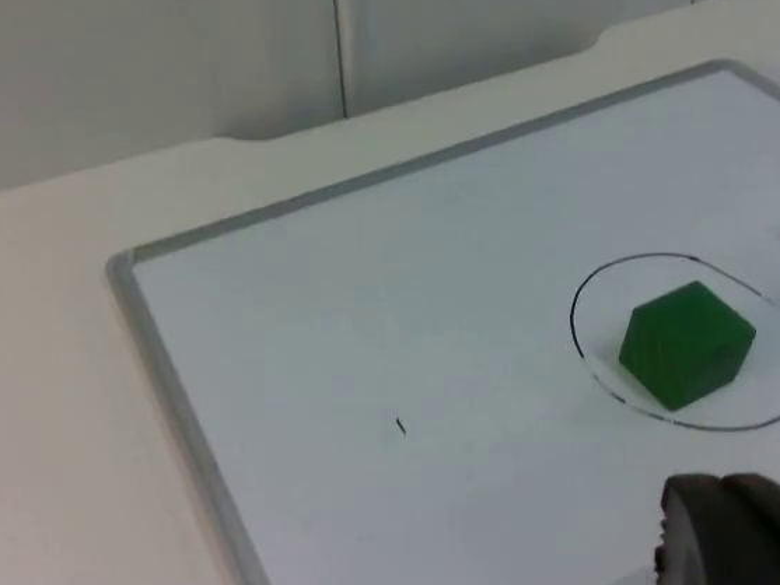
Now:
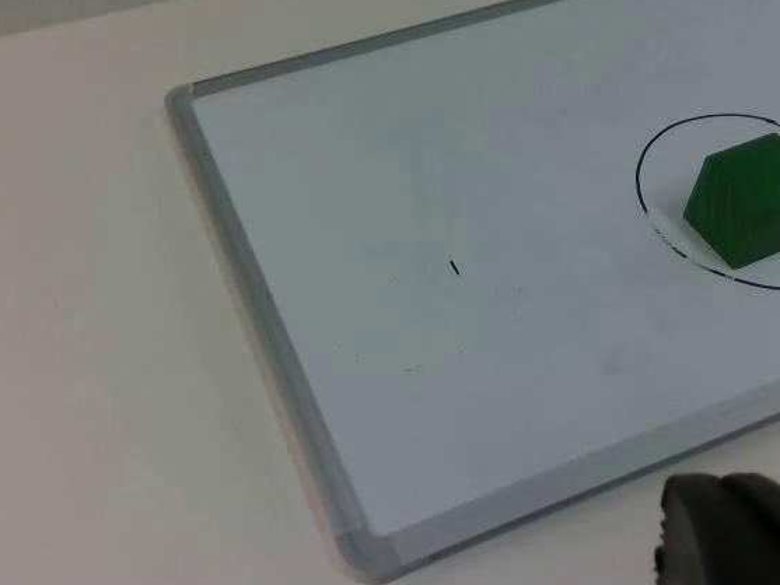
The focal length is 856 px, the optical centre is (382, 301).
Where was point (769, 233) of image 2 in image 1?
[701, 377]
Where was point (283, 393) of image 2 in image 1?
[234, 578]
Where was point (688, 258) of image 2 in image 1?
[626, 403]
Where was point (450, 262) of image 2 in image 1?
[396, 420]
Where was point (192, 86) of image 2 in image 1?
[132, 251]
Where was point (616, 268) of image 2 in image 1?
[559, 417]
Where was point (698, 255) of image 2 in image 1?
[636, 399]
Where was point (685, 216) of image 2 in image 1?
[620, 360]
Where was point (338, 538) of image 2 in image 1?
out of view
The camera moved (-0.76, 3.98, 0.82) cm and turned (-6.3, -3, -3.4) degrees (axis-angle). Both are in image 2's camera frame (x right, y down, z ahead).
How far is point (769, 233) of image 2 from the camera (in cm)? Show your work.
Match in image 1: (701, 377)
Lens distortion: small
Without the rotation = (701, 377) rotated by (6.3, 3, 3.4) degrees = (749, 304)
Disparity in y = 304 - 233 = 71 px
Pixels from centre = 304 - 301 = 3 px
Depth = (focal length × move down - pixels from centre × move ahead) / disparity = (856 × 3.98 - 3 × 0.82) / 71 = (3406.88 - 2.46) / 71 = 3404.42 / 71 = 47.9 cm
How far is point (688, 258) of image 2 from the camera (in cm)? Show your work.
Match in image 1: (626, 403)
Lens distortion: small
Without the rotation = (626, 403) rotated by (6.3, 3, 3.4) degrees = (669, 325)
Disparity in y = 325 - 258 = 67 px
Pixels from centre = 325 - 301 = 24 px
Depth = (focal length × move down - pixels from centre × move ahead) / disparity = (856 × 3.98 - 24 × 0.82) / 67 = (3406.88 - 19.68) / 67 = 3387.2 / 67 = 50.6 cm
